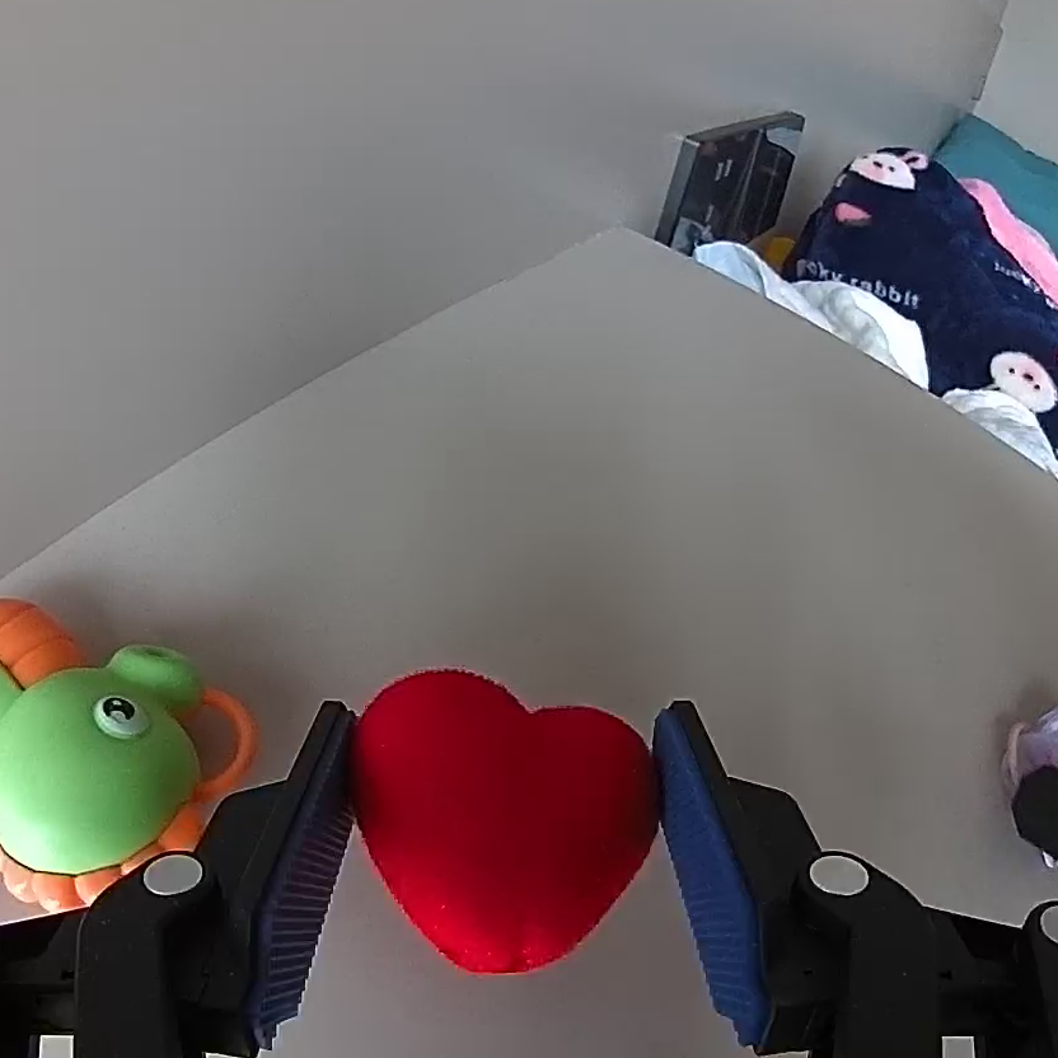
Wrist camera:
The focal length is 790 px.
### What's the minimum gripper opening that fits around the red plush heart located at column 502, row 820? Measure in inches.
1.7 inches

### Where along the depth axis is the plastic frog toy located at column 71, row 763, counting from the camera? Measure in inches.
4.1 inches

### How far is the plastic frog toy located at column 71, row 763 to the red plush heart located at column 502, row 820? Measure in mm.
67 millimetres

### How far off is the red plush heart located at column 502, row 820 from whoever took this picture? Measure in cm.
10.0 centimetres

